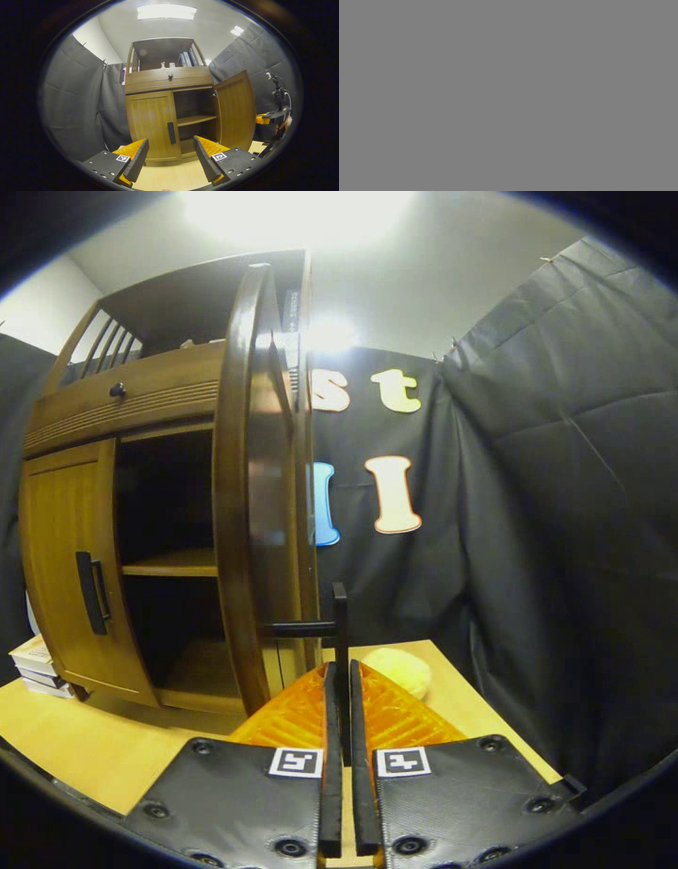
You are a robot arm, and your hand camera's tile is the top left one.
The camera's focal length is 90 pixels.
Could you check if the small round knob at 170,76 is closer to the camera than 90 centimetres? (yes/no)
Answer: yes
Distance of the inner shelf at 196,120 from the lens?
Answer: Approximately 55.9 centimetres.
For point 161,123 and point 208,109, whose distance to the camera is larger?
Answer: point 208,109
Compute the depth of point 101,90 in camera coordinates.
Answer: I'd say 96.3 centimetres.
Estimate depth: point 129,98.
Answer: Approximately 48.1 centimetres.
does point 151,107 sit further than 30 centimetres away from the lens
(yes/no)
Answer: yes
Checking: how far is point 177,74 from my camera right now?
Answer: I'd estimate 53.8 centimetres.
